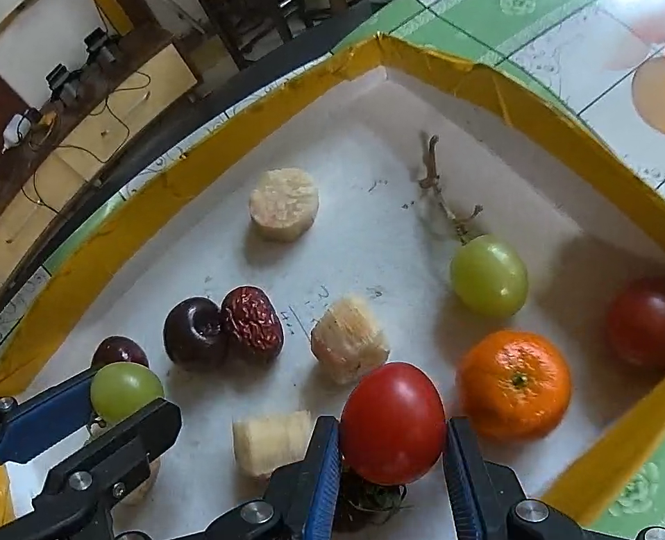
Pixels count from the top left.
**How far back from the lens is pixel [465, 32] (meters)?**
0.19 m

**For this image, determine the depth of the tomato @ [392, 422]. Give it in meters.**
0.10 m

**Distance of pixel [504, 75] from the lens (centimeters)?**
13 cm

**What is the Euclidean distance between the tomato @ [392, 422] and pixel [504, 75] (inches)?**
5 in

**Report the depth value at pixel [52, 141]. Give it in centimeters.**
128 cm

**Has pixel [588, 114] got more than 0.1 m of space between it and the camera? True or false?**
True

